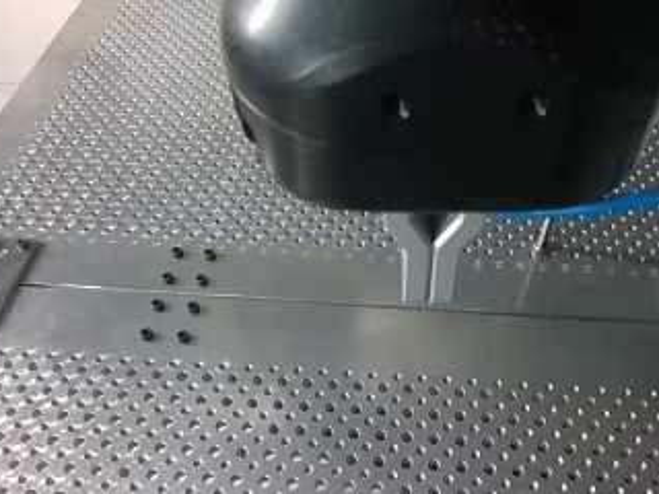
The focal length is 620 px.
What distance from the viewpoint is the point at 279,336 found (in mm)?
524

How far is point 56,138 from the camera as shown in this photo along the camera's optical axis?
0.708 meters

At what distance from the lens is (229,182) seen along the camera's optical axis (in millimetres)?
653

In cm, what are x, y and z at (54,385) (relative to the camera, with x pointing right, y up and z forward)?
(-21.3, -10.9, 50.5)

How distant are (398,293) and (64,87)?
48.8cm

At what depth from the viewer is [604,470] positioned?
0.434 metres

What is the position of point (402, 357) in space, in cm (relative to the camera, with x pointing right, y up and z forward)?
(6.0, -9.0, 50.5)

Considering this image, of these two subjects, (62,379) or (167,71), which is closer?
(62,379)

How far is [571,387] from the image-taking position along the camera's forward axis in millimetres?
479

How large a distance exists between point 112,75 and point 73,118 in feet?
0.283

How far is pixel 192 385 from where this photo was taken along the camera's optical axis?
50.0 cm

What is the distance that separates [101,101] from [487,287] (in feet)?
1.611

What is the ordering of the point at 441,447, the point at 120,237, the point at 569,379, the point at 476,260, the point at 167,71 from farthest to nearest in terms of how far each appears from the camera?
1. the point at 167,71
2. the point at 120,237
3. the point at 476,260
4. the point at 569,379
5. the point at 441,447

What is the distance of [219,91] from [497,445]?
0.516m

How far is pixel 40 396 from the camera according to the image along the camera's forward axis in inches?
19.68

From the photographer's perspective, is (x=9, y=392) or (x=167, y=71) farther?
(x=167, y=71)

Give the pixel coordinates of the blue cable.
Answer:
(657, 196)

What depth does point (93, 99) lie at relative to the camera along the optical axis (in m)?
0.754
